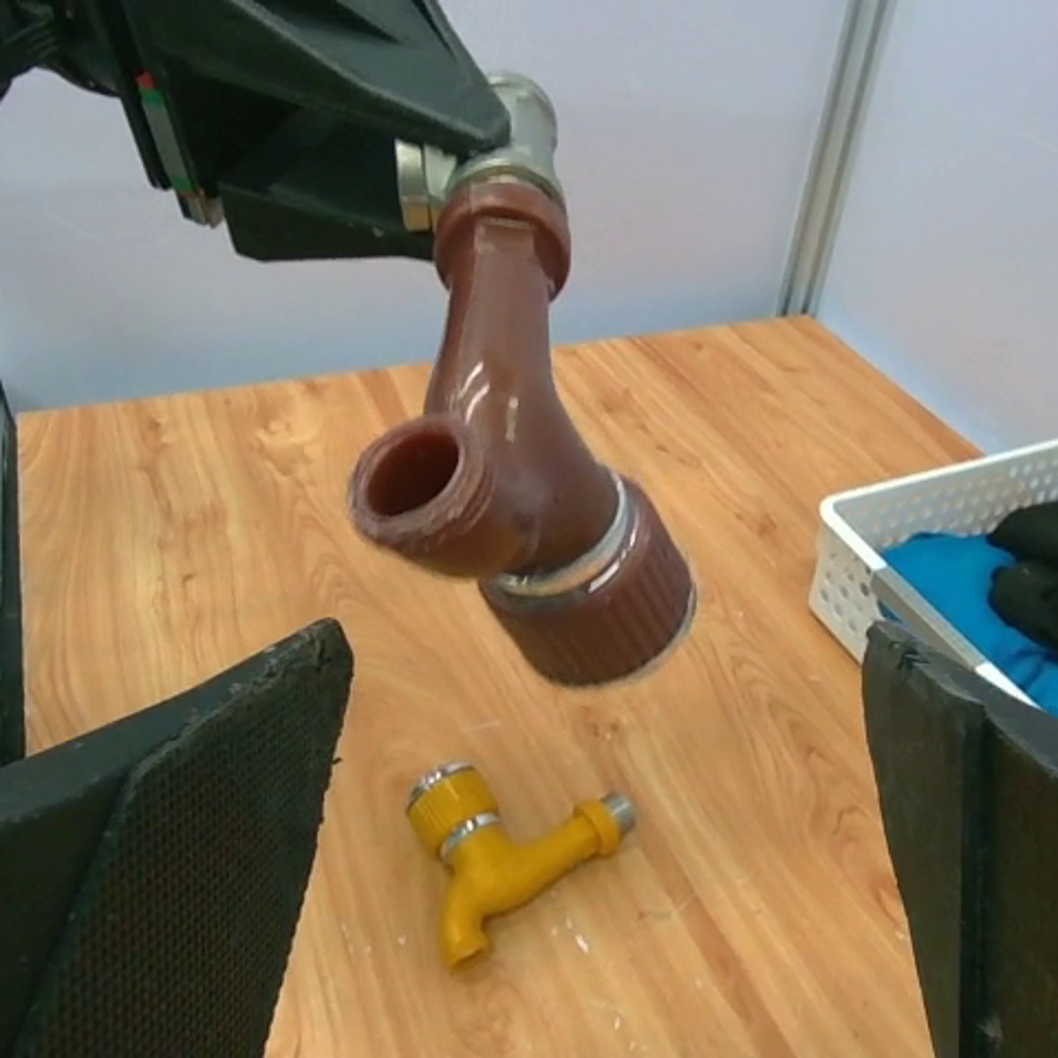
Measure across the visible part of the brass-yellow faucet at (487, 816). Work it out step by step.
Actual size ≈ 7.0 cm
Edges: (449, 766), (542, 889)
Size in pixels = √((542 - 449)² + (889 - 766)²) = 154 px
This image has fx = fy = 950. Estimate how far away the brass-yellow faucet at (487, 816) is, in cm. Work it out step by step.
Depth = focal length × actual size / size in pixels = 950 × 7.0 / 154 = 43.2 cm
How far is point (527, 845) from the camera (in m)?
0.437
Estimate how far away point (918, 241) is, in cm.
85.3
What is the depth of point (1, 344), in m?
0.693
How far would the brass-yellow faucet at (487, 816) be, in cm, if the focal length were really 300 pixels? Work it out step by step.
Depth = focal length × actual size / size in pixels = 300 × 7.0 / 154 = 13.6 cm
